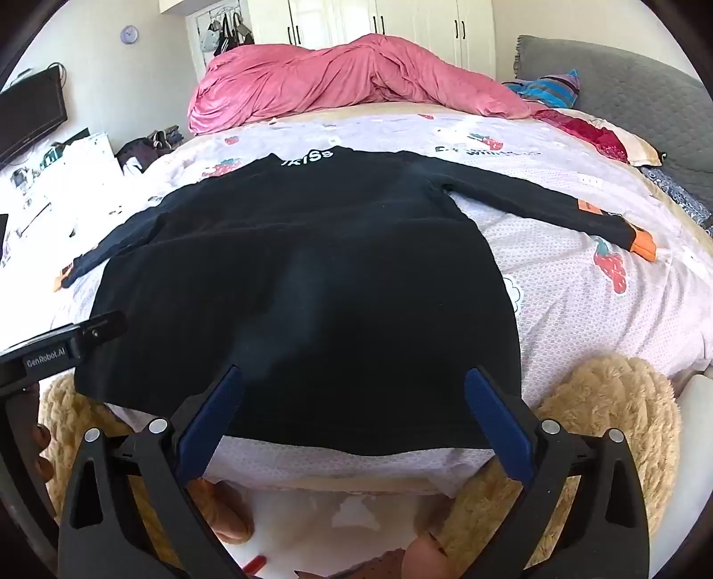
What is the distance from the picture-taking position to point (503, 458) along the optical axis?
0.229 ft

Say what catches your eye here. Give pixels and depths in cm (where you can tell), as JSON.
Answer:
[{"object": "bed sheet", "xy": [571, 312], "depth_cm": 16.5}, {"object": "orange cuff", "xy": [644, 243]}, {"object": "grey headboard", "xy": [624, 80]}, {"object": "tan plush toy", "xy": [606, 401]}, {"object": "pink duvet", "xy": [339, 76], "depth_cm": 96.3}]

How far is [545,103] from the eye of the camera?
910 millimetres

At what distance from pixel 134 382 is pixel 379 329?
21.6 cm

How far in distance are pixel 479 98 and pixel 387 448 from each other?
45.11 inches

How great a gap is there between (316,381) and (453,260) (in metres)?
0.13

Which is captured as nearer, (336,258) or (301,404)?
(301,404)

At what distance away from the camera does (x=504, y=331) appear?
16.2 centimetres

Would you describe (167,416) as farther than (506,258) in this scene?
No

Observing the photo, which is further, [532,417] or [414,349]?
[414,349]

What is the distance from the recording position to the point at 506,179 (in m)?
0.33

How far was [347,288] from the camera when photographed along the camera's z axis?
0.19 metres

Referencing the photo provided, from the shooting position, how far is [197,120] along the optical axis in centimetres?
109.8

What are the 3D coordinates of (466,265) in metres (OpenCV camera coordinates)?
(0.085, -0.021, 0.194)

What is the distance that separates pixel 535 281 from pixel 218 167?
2.057ft

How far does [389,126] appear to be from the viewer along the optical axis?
583 millimetres

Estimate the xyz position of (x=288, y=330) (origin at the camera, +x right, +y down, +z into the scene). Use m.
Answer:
(-0.046, 0.026, 0.184)

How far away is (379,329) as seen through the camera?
0.17 m
